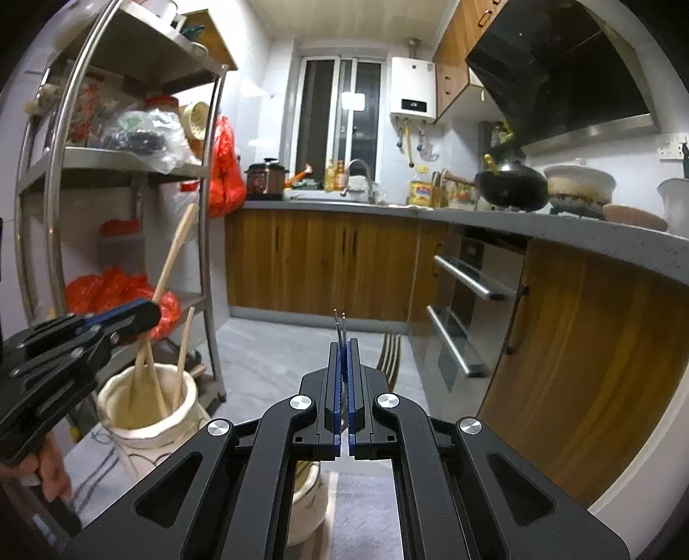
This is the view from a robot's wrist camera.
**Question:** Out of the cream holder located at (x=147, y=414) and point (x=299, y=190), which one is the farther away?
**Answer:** Point (x=299, y=190).

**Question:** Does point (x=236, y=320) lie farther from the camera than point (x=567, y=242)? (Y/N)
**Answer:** Y.

